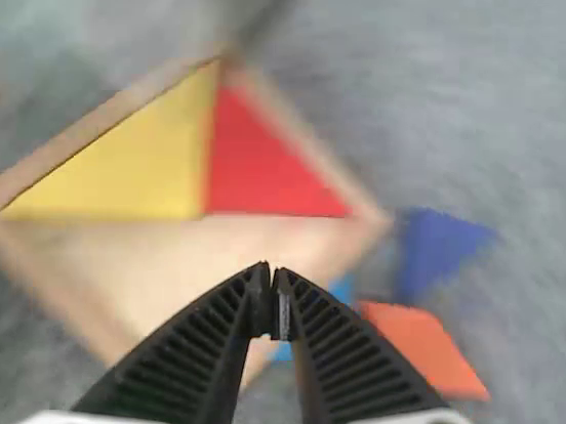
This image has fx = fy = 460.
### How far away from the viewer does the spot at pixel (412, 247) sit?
Around 0.214 m.

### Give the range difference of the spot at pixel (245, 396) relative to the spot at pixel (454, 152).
Around -0.050 m.

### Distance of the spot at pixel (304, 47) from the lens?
Around 0.229 m.

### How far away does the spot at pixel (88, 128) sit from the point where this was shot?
Around 0.188 m.

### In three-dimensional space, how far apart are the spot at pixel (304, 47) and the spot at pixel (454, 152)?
Around 0.095 m.

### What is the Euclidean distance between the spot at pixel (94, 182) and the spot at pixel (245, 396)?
Around 0.103 m.

